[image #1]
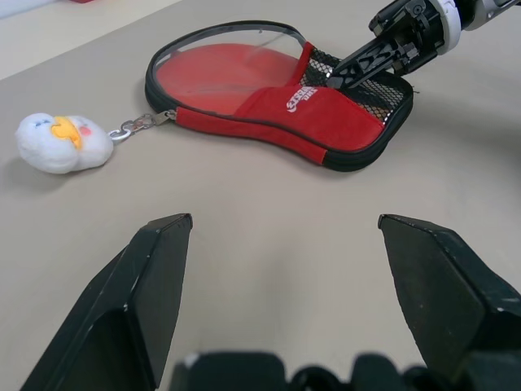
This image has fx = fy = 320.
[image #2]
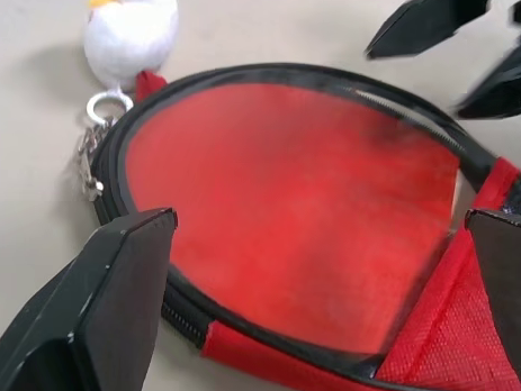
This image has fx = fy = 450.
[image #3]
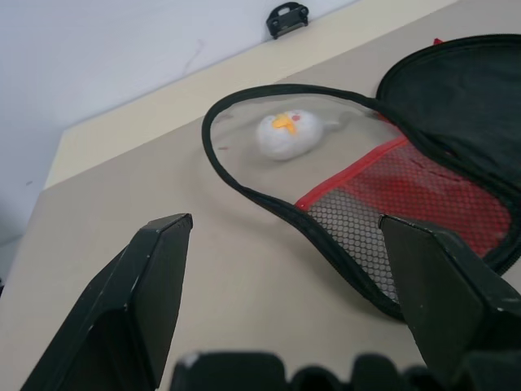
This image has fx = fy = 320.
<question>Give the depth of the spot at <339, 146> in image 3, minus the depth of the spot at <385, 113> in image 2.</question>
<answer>0.06 m.</answer>
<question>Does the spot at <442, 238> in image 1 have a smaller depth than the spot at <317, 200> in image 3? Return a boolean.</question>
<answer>True</answer>
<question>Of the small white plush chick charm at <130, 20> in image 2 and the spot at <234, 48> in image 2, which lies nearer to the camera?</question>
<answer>The small white plush chick charm at <130, 20> in image 2.</answer>
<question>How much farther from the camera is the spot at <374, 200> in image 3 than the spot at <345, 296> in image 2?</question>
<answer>0.08 m.</answer>
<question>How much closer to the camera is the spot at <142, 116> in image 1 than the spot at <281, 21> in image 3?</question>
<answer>0.30 m.</answer>
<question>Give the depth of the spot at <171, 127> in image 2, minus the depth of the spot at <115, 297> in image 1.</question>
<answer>0.14 m.</answer>
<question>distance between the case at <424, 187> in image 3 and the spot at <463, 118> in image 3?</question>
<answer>0.10 m.</answer>
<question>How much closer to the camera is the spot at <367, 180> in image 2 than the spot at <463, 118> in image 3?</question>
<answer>0.08 m.</answer>
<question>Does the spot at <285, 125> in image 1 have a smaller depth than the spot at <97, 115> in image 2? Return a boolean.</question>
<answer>False</answer>
